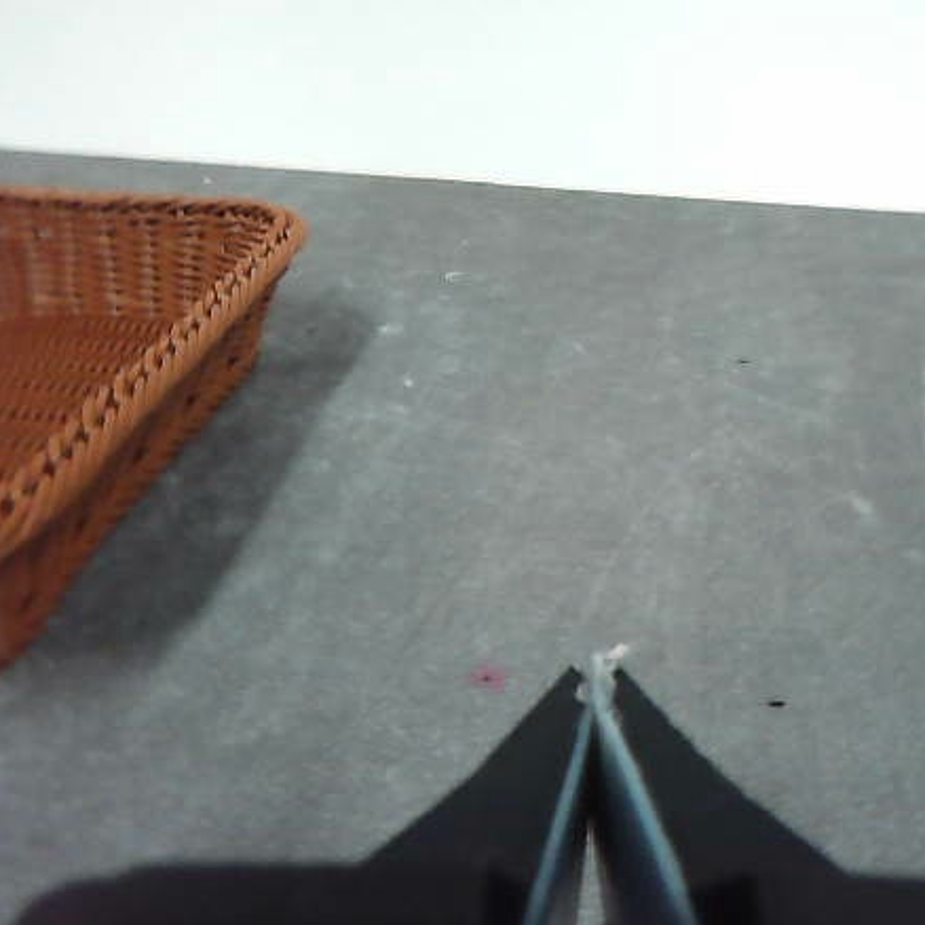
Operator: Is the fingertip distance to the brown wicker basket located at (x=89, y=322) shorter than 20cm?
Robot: No
